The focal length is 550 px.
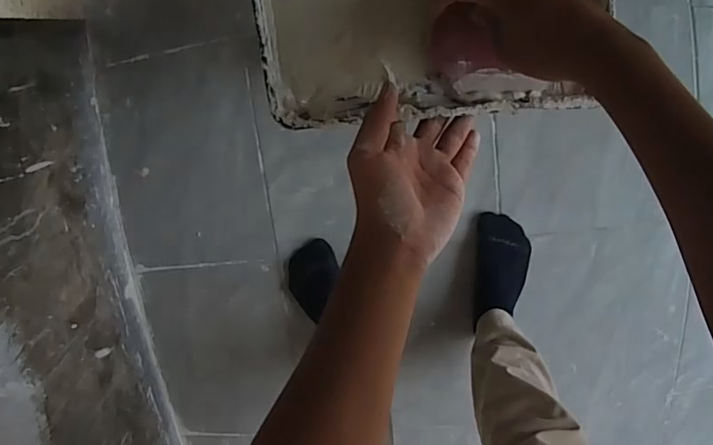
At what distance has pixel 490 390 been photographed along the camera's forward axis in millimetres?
738

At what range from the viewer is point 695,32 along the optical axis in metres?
0.796

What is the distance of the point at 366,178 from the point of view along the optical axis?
0.350 m

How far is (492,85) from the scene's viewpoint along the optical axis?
406 millimetres

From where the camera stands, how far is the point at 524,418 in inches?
26.11

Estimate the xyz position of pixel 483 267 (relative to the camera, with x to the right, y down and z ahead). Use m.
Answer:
(0.220, 0.077, 0.934)

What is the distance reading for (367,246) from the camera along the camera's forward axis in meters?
0.350

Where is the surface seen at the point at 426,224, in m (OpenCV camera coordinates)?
(0.047, 0.001, 0.368)

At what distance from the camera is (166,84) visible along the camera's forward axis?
2.951ft

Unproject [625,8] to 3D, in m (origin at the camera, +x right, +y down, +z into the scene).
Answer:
(0.455, -0.362, 0.793)

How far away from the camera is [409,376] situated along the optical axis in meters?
1.041

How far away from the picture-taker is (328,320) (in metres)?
0.335

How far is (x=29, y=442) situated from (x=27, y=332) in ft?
0.522
